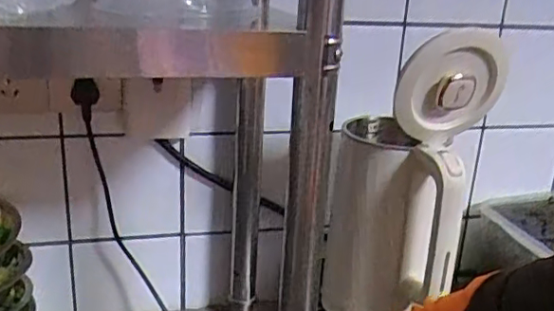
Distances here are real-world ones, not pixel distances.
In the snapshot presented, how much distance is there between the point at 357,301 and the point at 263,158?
0.710ft

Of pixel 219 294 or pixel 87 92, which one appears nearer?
pixel 87 92

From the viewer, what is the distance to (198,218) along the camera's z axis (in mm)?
818

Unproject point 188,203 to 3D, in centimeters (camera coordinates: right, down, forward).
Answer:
(-12.2, 6.6, 80.4)

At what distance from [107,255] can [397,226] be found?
0.390m

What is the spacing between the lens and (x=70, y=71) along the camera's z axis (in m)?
0.621

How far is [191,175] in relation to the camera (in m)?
0.778

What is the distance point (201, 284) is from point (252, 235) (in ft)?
0.347

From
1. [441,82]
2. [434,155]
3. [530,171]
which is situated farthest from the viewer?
[530,171]

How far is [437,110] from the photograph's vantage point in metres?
0.586

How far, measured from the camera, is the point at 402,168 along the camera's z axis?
635 millimetres

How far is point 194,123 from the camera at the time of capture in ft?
2.488

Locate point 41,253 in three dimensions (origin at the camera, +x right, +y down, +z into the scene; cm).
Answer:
(-30.6, 12.7, 75.8)

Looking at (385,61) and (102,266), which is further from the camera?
(385,61)

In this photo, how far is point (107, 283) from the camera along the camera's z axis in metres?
0.806

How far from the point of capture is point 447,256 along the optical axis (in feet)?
1.991

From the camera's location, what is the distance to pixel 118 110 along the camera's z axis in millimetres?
703

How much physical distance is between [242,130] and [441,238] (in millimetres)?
257

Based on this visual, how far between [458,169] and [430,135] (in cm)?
4.7

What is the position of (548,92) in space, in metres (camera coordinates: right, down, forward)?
(0.393, -0.091, 0.844)

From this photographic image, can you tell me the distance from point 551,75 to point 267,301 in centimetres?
53.5

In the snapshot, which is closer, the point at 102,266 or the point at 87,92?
the point at 87,92

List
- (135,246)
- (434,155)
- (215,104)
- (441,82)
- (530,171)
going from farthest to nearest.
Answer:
(530,171) → (135,246) → (215,104) → (434,155) → (441,82)
